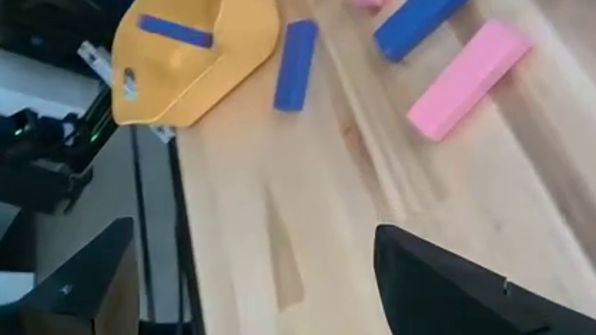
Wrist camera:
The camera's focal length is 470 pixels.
The pink block seen at (496,47) sits, compared with the blue rectangular block seen at (150,23), to the right in the photo.
Camera depth of the blue rectangular block seen at (150,23) relative to the pink block seen at (496,47): farther.
